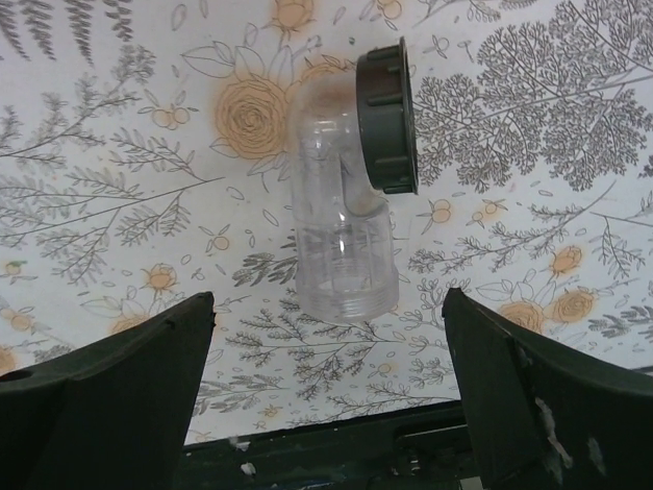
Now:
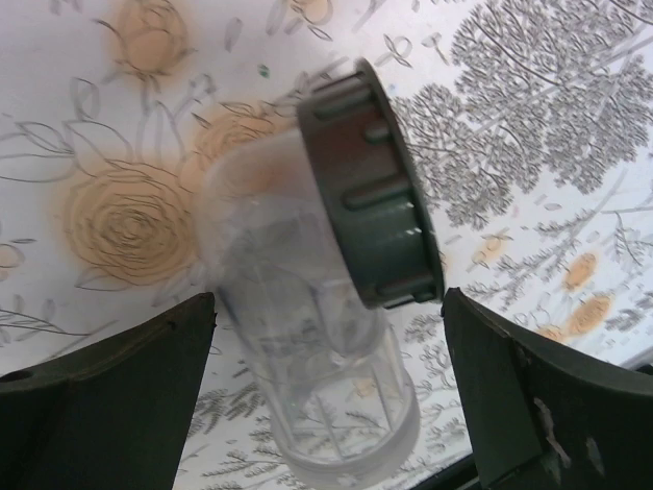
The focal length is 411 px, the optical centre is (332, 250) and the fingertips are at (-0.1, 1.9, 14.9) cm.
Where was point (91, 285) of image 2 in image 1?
[217, 148]
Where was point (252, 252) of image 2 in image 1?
[314, 140]
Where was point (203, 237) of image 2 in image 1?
[289, 131]
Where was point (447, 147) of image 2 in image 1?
[464, 121]
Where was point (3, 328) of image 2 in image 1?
[164, 160]
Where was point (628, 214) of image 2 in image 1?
[616, 221]
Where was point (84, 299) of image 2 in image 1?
[211, 157]
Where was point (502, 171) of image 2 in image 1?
[505, 151]
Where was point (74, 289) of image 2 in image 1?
[208, 148]
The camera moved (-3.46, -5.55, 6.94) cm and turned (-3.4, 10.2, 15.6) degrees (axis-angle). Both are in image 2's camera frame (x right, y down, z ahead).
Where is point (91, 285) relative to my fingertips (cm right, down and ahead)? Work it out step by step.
Match in image 1: (217, 148)
Lens distortion: small
Without the rotation = (217, 148) rotated by (3.4, -10.2, -15.6) degrees = (102, 162)
Shift in y = 162 - 285 = -123 px
Pixels from centre = 162 - 250 = -88 px
Depth = (focal length * move down - pixels from centre * move ahead) / shift = (411 * (-5.55) - (-88) * 6.94) / (-123) = (-2281.05 - (-610.72)) / (-123) = -1670.33 / (-123) = 13.6 cm
Right of the camera = (x - centre x) * depth / focal length = (91 - 332) * 13.6 / 411 = -8.0 cm
Down from the camera = (y - centre y) * depth / focal length = (285 - 250) * 13.6 / 411 = 1.2 cm
From the fingertips = (right, down, depth) - fingertips = (-8.0, 1.2, 13.6) - (-0.1, 1.9, 14.9) = (-7.9, -0.7, -1.3) cm
Between the fingers? no
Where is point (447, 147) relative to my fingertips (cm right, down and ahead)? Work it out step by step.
Match in image 1: (464, 121)
Lens distortion: small
Without the rotation = (464, 121) rotated by (3.4, -10.2, -15.6) degrees = (348, 78)
Shift in x = 348 - 447 = -99 px
Pixels from centre = 348 - 332 = 16 px
Depth = (focal length * move right - pixels from centre * move ahead) / shift = (411 * (-3.46) - 16 * 6.94) / (-99) = (-1422.06 - 111.04) / (-99) = -1533.1 / (-99) = 15.5 cm
Right of the camera = (x - centre x) * depth / focal length = (447 - 332) * 15.5 / 411 = 4.3 cm
Down from the camera = (y - centre y) * depth / focal length = (147 - 250) * 15.5 / 411 = -3.9 cm
From the fingertips = (right, down, depth) - fingertips = (4.3, -3.9, 15.5) - (-0.1, 1.9, 14.9) = (4.4, -5.8, 0.6) cm
Between the fingers? no
